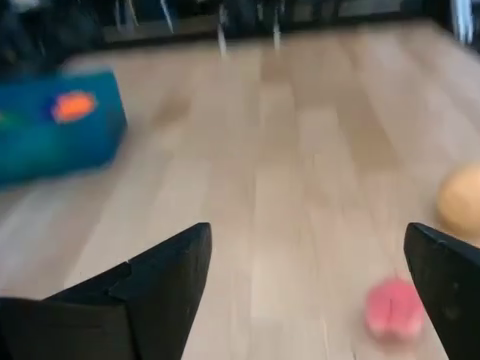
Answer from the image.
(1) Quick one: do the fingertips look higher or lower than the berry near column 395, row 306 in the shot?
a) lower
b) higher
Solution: b
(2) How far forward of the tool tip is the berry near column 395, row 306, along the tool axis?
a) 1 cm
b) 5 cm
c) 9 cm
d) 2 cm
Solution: b
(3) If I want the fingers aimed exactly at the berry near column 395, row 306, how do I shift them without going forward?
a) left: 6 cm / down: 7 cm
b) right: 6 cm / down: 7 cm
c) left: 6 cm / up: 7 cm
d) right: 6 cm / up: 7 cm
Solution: b
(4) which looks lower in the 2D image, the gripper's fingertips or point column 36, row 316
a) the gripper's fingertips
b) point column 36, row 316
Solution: b
